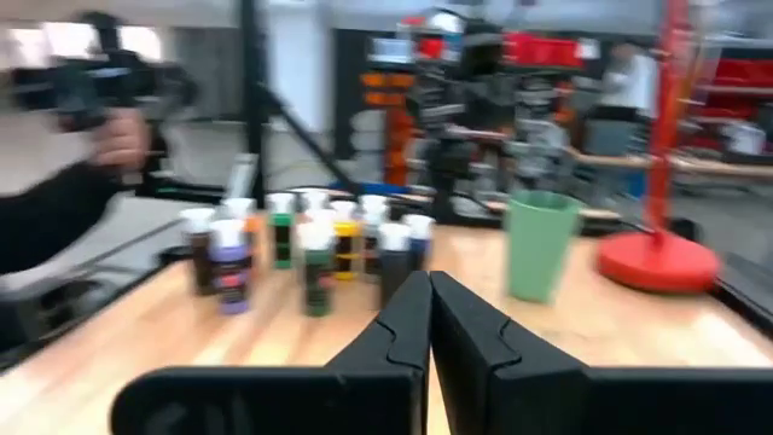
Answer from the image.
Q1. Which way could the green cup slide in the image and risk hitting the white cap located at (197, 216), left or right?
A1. left

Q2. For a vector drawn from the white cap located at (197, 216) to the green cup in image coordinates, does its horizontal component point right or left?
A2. right

